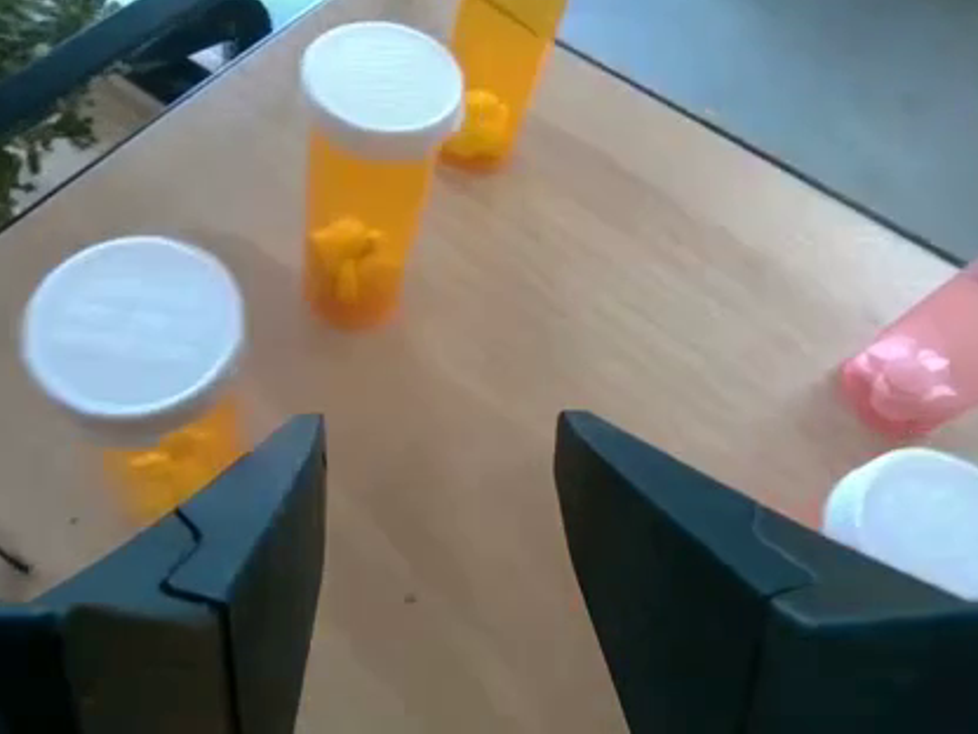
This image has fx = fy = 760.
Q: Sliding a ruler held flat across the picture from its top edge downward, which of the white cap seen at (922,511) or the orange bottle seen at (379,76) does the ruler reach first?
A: the orange bottle
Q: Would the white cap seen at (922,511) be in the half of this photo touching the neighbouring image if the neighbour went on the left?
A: no
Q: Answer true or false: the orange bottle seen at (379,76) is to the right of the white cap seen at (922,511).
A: false
